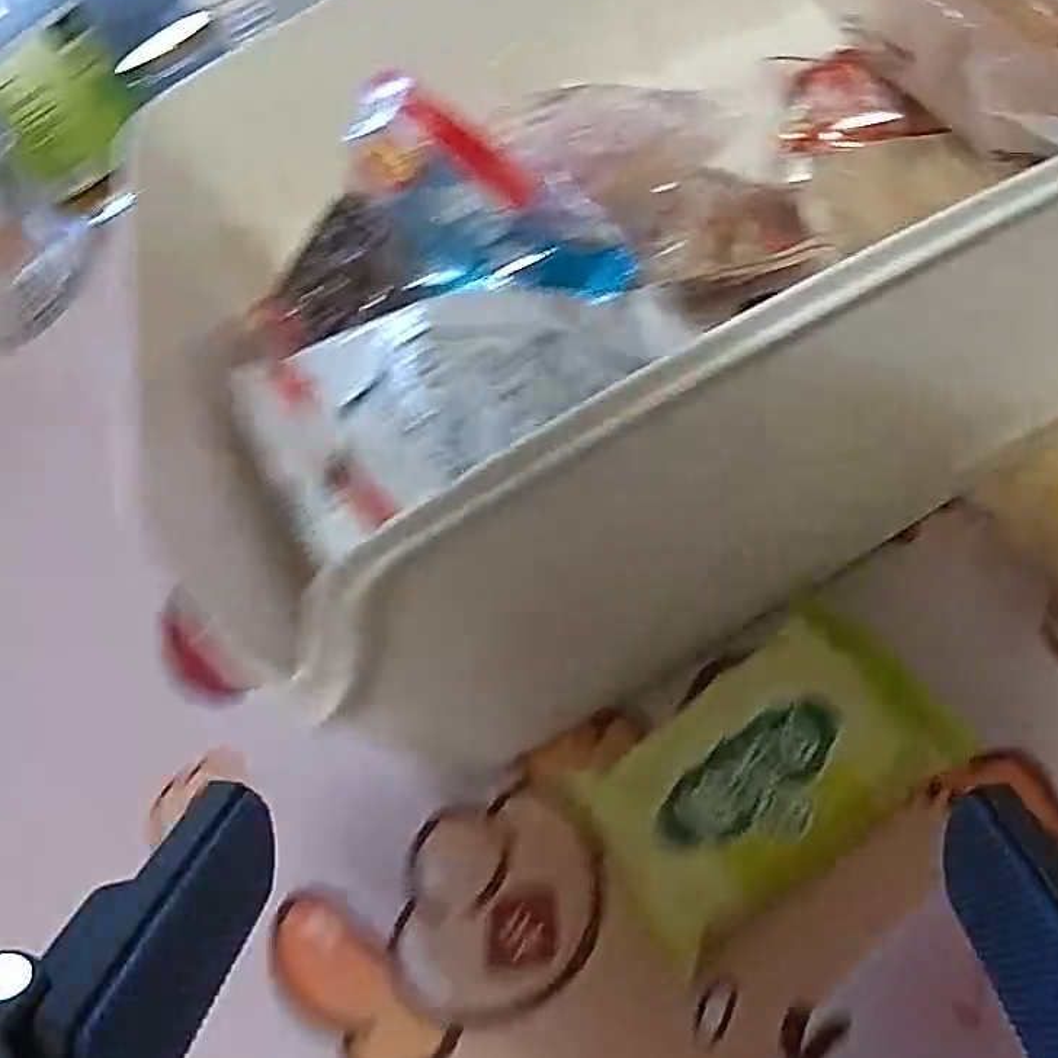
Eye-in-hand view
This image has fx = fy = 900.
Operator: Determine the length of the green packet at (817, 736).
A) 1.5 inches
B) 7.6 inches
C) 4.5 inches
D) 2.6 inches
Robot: D
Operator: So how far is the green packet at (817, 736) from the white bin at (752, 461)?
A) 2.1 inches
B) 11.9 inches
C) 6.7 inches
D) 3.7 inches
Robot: A
